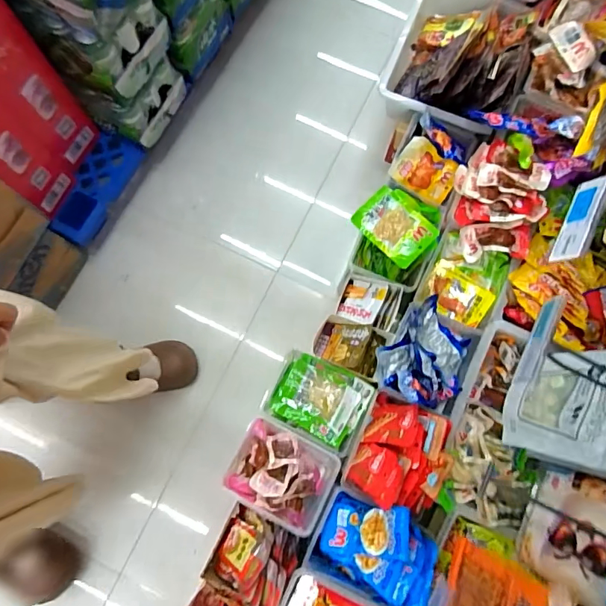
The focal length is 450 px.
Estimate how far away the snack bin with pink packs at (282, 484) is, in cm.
91.7
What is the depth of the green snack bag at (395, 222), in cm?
95.4
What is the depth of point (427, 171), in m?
0.98
